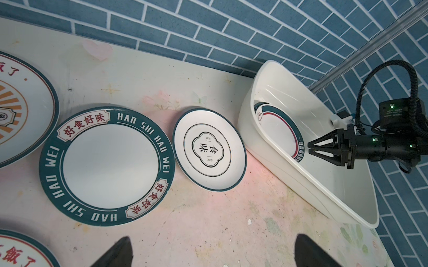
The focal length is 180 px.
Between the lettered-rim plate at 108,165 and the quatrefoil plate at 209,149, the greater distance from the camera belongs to the quatrefoil plate.
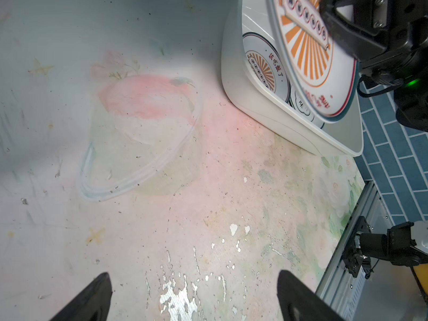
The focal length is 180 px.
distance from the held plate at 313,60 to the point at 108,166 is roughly 26.0 centimeters
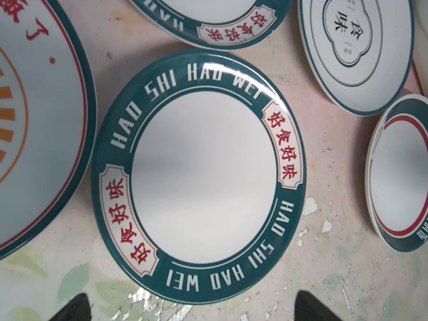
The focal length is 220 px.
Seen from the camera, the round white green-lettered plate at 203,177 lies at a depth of 18.1 centimeters.
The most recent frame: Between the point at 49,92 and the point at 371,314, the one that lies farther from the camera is the point at 371,314.
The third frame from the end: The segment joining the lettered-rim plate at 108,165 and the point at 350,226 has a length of 67.7 centimeters.
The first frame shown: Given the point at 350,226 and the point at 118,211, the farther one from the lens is the point at 350,226.
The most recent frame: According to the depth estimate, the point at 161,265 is 15.9 centimeters from the camera.
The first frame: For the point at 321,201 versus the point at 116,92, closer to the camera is the point at 116,92.
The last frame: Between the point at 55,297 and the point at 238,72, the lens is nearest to the point at 55,297.
